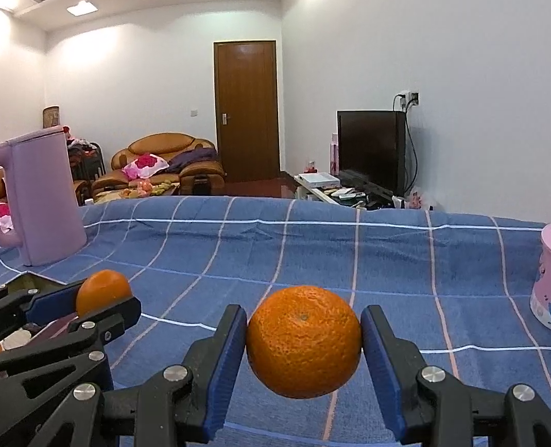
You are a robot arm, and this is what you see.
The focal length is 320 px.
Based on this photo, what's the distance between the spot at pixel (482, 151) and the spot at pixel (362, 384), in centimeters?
124 centimeters
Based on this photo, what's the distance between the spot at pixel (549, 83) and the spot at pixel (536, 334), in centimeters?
98 centimeters
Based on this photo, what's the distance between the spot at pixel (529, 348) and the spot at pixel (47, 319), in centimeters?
36 centimeters
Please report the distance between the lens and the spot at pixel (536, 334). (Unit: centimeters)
21 centimeters
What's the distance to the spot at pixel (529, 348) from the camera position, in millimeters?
190 millimeters
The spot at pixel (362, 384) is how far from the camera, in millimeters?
197 millimeters
